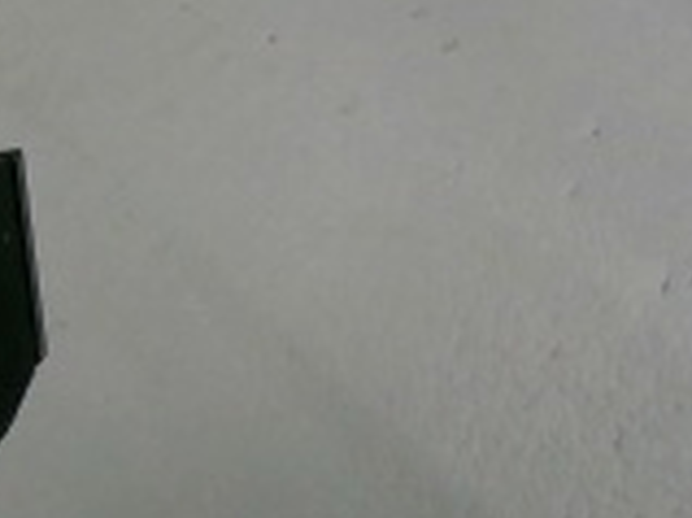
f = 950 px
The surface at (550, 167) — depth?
around 204 mm
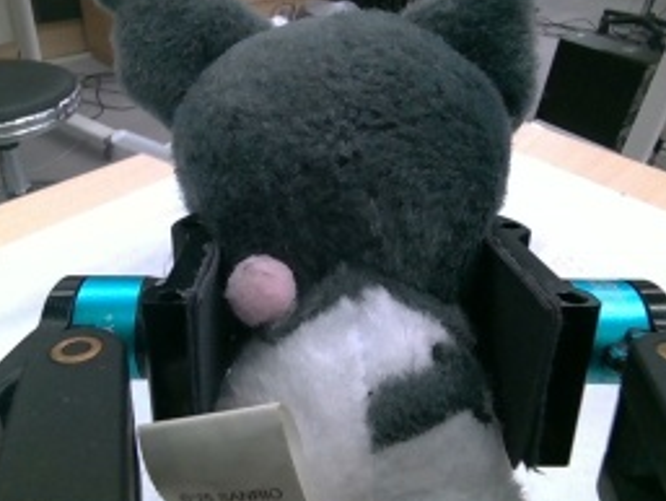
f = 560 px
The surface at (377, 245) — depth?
around 82 mm
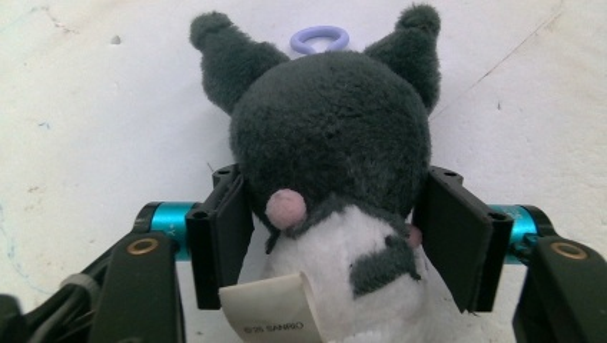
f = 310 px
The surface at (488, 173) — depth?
around 122 mm
